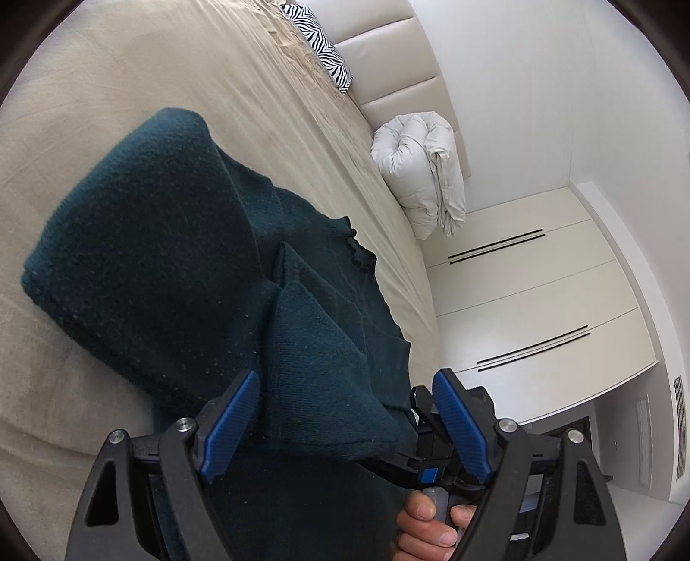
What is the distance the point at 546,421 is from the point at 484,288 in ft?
3.951

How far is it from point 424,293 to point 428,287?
21.5 centimetres

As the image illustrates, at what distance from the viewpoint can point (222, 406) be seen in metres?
0.081

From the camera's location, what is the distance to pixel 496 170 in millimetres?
1915

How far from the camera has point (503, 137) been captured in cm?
160.0

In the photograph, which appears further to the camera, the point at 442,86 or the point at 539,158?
the point at 539,158

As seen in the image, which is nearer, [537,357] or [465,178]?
[537,357]

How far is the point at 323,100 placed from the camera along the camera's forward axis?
64.9cm

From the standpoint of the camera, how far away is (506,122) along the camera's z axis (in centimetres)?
147.7

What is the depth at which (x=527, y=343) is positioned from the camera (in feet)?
5.356

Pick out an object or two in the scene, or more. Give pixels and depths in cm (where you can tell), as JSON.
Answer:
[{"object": "zebra-print pillow", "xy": [319, 48]}, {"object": "dark teal knitted garment", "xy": [164, 242]}, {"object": "rolled white duvet", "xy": [423, 173], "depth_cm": 115.3}, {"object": "beige bed", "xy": [130, 65]}]

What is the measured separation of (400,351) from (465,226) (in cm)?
227.7

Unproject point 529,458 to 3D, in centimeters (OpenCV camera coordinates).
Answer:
(5.4, 4.6, 5.2)

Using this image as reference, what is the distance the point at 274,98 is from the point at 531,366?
6.871 feet

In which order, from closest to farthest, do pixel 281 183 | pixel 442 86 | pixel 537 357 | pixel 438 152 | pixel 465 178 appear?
pixel 281 183, pixel 438 152, pixel 442 86, pixel 537 357, pixel 465 178

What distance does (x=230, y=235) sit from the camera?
0.142 m

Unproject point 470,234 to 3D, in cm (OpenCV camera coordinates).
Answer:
(120.5, -62.2, 228.6)

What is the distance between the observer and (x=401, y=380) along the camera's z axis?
485mm
